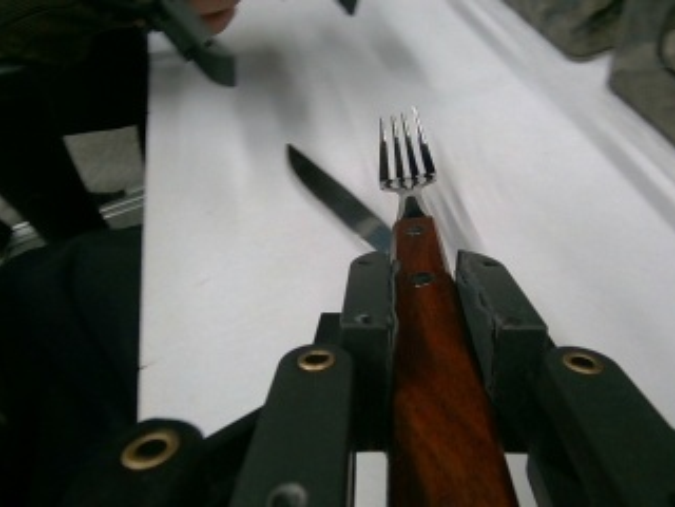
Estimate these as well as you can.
* **depth at pixel (220, 345) (inches):** 8.1
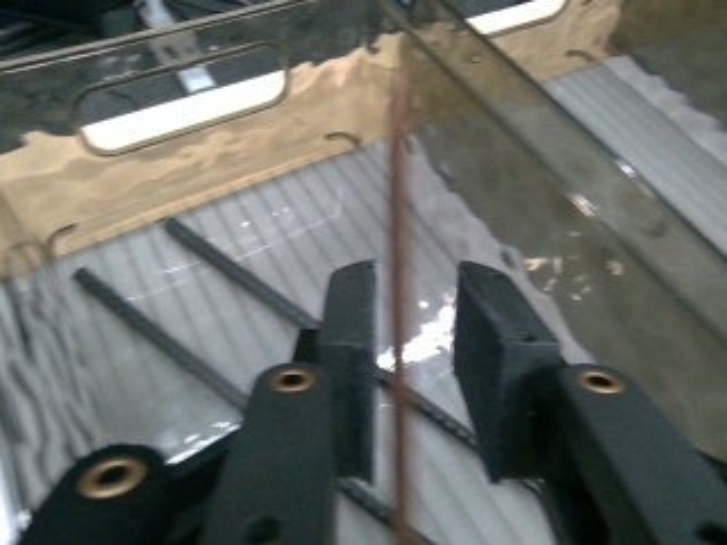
* **depth at pixel (126, 151) (inches):** 7.8
